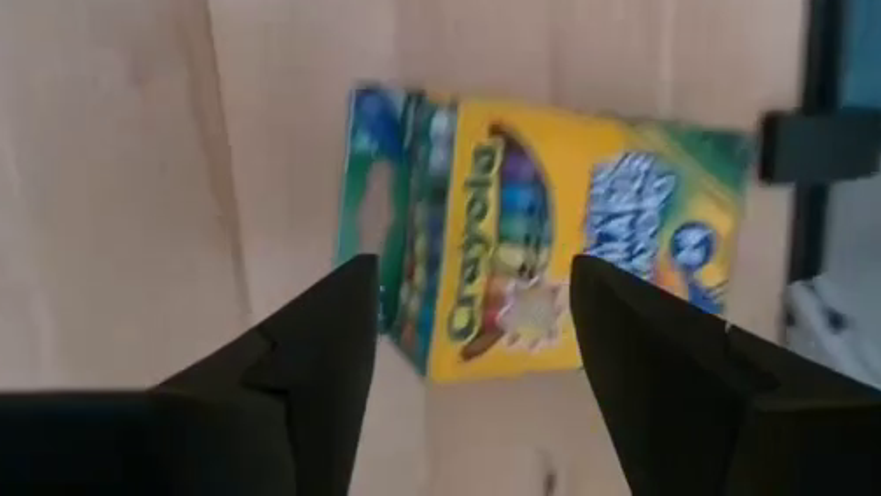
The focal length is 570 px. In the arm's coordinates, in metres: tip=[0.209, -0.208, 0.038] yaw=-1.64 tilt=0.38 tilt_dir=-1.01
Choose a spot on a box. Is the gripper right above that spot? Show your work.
Box: at (529, 183)
Spot straight below the gripper: (431, 249)
Gap right in the picture ≈ 0.025 m
Gap up in the picture ≈ 0.015 m
Picture right, in the arm's axes = (cos(yaw), sin(yaw)) = (cos(-1.64), sin(-1.64)) = (-0.069, -0.998)
Picture up, in the arm's axes = (-sin(yaw), cos(yaw)) = (0.998, -0.069)
Move = gap right × picture right + gap up × picture up = 0.025 × (-0.069, -0.998) + 0.015 × (0.998, -0.069) = (0.013, -0.026) m
Goal = tip + move = (0.209, -0.208) + (0.013, -0.026) = (0.222, -0.234) m
Distance to move = √(0.013² + (-0.026)²) = 0.029 m
Lined up (within 0.02 m)? 0.029 ≥ 0.02, so no
